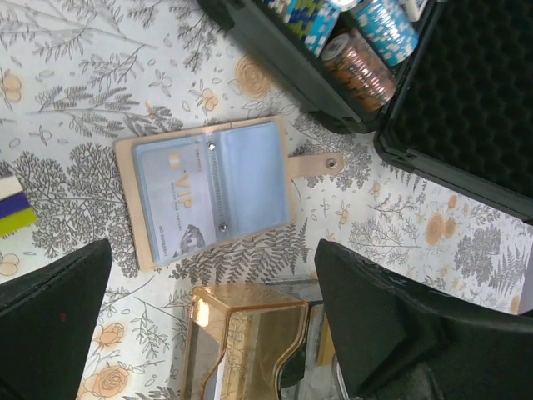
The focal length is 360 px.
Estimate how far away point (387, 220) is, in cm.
44.9
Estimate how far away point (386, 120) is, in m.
0.34
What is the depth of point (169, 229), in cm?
28.3
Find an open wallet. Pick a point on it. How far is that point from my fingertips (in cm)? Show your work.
Where the fingertips would meet: pixel (215, 249), depth: about 14.9 cm
Open wallet: pixel (211, 191), depth: about 30.0 cm
Forward = object depth - fingertip depth = 30.0 - 14.9 = 15.1 cm
Right of the fingertips: about -0.5 cm
Down from the fingertips: about -2.9 cm
Total distance = sqrt(forward^2 + right^2 + down^2) = sqrt(15.1^2 + (-0.5)^2 + (-2.9)^2) = 15.4 cm
